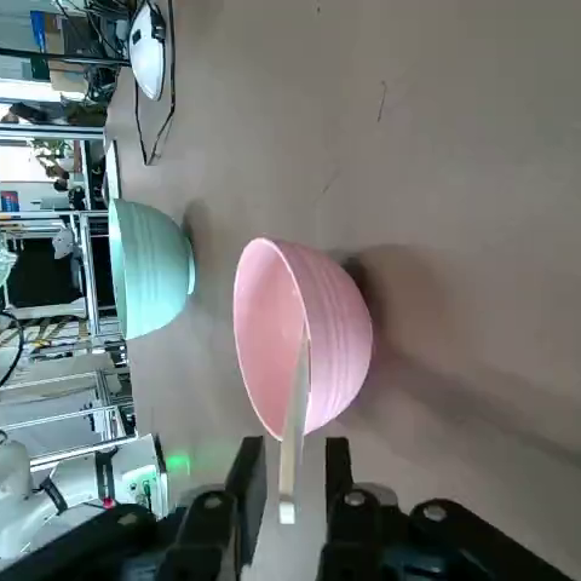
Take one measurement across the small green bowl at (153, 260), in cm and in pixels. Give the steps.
True span ≈ 16.6 cm
Edge pixels: (145, 205), (160, 328)
Span in the image = √((160 - 145)² + (328 - 205)²) = 124 px
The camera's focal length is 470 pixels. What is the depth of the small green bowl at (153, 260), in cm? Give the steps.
Distance = focal length × true span / span in the image = 470 × 16.6 / 124 = 62.9 cm
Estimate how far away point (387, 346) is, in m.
0.266
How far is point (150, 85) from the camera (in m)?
0.740
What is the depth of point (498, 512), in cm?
20.5
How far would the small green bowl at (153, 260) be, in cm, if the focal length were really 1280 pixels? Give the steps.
Distance = focal length × true span / span in the image = 1280 × 16.6 / 124 = 171.4 cm
